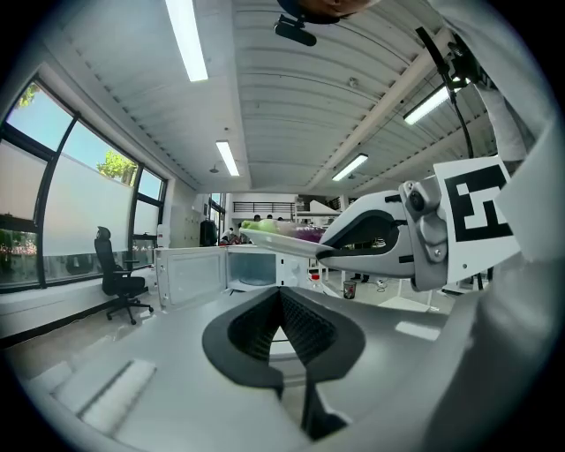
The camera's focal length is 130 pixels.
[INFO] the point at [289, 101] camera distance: 1.40 m
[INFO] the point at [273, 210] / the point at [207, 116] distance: 3.12 m
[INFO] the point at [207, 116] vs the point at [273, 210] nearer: the point at [207, 116]
